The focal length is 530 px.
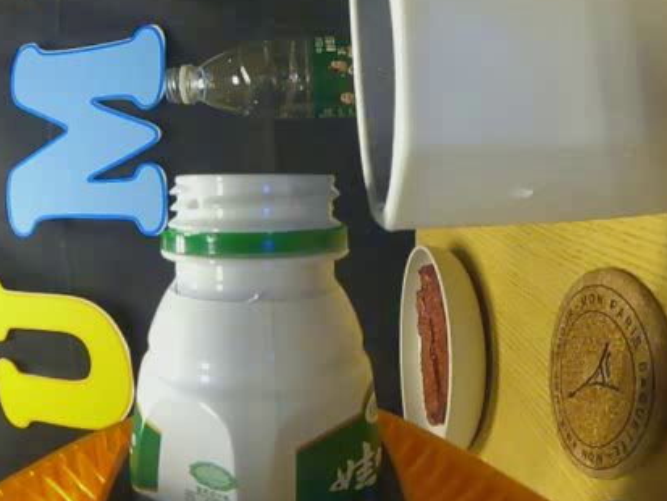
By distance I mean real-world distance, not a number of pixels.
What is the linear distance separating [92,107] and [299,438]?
79.1 centimetres

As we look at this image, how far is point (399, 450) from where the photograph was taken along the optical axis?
0.389ft

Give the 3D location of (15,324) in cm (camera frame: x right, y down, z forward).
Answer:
(-54.5, 16.0, 79.8)

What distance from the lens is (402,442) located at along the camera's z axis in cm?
12.2

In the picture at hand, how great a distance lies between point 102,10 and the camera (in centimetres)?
70.4

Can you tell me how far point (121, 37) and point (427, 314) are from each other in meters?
0.663

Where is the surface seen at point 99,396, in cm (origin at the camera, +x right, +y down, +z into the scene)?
(-38.2, 29.1, 80.0)

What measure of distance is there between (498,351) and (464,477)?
0.191m

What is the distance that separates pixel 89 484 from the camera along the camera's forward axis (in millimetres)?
95

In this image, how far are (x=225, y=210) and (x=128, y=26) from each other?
30.78 inches

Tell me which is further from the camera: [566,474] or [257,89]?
[257,89]

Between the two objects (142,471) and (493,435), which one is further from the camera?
(493,435)

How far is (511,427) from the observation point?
26.2 centimetres

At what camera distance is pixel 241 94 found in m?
0.287

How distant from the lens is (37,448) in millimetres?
820

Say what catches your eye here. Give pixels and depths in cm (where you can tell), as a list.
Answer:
- green label [331,79]: 27.1 cm
- dark printed emblem [612,372]

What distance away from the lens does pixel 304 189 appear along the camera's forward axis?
9.7cm

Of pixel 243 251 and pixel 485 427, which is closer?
pixel 243 251
